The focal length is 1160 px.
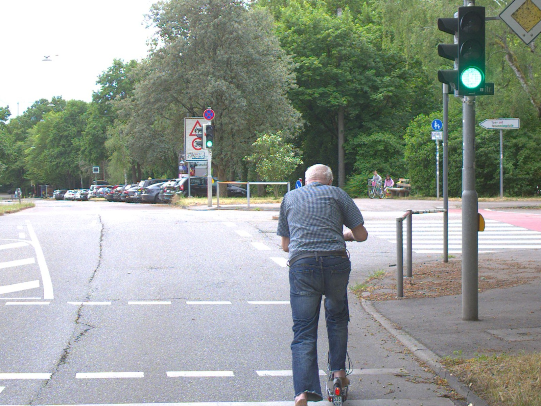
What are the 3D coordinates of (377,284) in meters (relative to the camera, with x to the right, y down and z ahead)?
(1.49, 1.13, 16.26)

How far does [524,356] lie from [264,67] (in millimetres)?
42545

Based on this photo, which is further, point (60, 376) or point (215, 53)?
point (215, 53)

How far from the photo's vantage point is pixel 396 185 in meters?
55.4

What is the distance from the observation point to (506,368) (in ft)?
27.3

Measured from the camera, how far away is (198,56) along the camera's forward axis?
51.8m

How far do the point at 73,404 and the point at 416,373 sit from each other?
2.86 meters

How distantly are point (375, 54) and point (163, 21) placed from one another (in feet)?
41.9

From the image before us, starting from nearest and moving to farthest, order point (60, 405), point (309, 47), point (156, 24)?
point (60, 405) → point (156, 24) → point (309, 47)

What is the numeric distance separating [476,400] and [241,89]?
42.9 meters

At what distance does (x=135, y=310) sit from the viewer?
42.6 ft

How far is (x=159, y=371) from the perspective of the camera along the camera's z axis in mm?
9163

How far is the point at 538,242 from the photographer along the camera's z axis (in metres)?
23.9

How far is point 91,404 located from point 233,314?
4.94m

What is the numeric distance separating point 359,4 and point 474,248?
168 feet

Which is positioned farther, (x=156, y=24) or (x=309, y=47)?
(x=309, y=47)

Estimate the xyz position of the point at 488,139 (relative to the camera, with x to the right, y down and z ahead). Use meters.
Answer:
(8.03, -2.31, 42.73)

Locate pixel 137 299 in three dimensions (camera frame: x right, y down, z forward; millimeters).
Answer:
(-1617, 1165, 14116)

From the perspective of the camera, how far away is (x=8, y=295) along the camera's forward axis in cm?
1435

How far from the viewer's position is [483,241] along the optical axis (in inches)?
944

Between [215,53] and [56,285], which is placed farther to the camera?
[215,53]

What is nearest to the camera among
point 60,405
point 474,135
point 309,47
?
point 60,405

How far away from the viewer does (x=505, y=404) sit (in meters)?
7.28
